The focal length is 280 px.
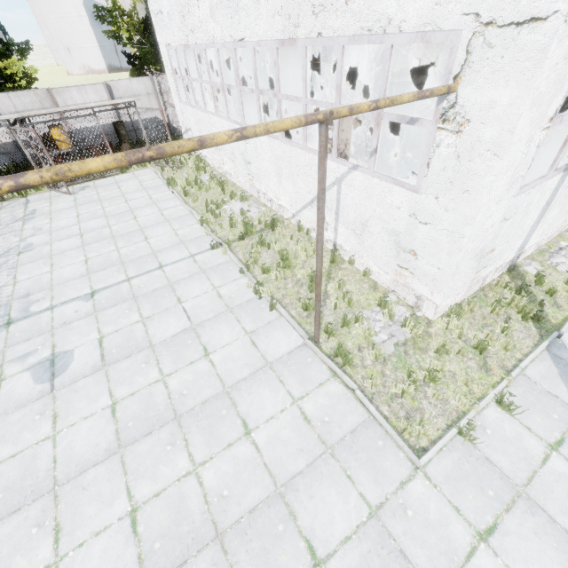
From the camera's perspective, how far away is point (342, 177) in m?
7.41

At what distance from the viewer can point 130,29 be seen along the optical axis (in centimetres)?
1928

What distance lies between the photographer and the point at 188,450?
16.1 feet

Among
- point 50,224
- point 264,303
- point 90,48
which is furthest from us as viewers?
point 90,48

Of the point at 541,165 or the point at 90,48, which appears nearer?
the point at 541,165

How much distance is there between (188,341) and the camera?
263 inches

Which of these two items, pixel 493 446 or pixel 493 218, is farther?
pixel 493 218

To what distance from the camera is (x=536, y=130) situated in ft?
14.5

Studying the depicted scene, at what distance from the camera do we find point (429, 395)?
17.7ft

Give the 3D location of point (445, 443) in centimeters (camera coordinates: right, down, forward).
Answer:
(271, 267, 475)

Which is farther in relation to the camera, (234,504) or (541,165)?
(541,165)

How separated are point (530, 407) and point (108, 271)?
1099 centimetres

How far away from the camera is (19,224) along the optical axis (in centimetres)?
1178

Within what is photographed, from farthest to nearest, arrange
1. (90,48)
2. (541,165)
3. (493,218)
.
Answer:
(90,48), (541,165), (493,218)

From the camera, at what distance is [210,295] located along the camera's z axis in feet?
25.7

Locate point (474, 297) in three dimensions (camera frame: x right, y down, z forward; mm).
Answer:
(4488, 324, 6695)

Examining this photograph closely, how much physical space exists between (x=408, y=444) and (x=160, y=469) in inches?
164

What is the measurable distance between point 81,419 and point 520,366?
28.1 feet

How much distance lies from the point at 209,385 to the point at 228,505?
6.85 ft

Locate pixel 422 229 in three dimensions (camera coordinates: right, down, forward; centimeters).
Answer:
(291, -115, 599)

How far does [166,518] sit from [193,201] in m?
10.9

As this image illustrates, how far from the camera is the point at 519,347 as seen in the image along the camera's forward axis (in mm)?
6055

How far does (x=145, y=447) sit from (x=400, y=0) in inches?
341
